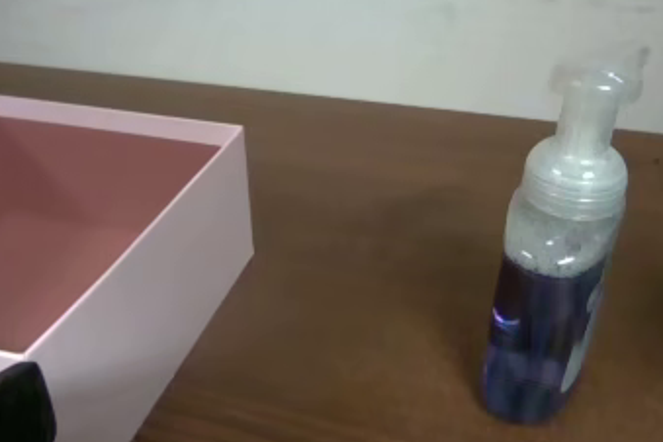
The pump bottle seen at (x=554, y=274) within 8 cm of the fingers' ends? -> Nope
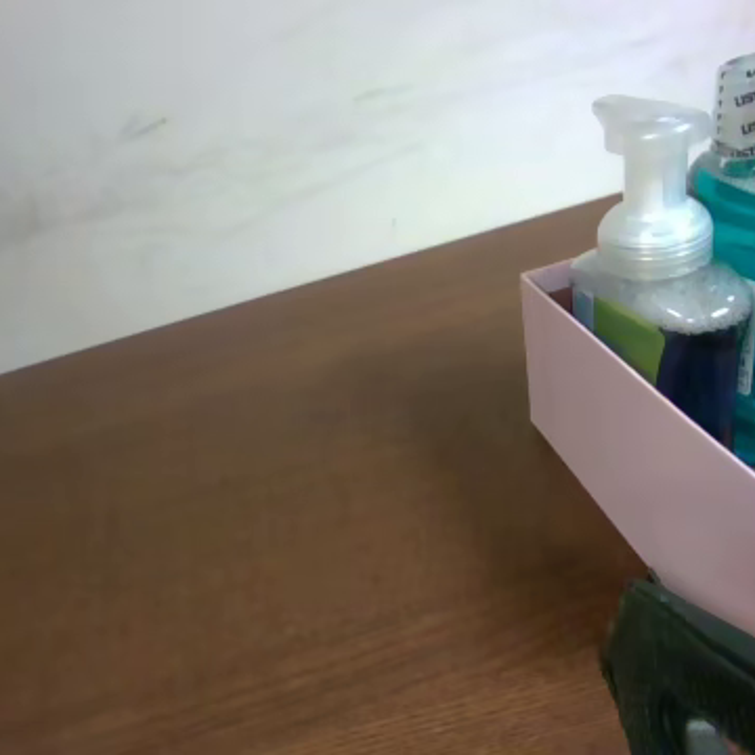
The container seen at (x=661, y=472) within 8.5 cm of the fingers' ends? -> Nope
